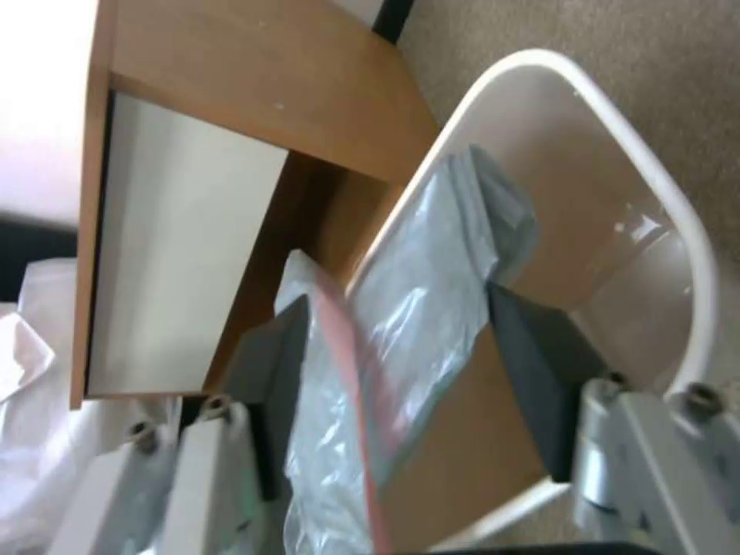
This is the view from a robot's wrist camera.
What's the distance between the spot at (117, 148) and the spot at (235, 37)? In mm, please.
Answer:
roughly 161 mm
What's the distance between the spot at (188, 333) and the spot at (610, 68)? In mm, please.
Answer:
roughly 563 mm
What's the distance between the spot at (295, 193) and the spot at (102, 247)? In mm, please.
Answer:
roughly 461 mm
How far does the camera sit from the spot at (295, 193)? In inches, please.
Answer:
roughly 31.6 in
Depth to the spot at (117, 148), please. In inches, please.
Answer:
roughly 12.4 in
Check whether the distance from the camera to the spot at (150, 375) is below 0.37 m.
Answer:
no
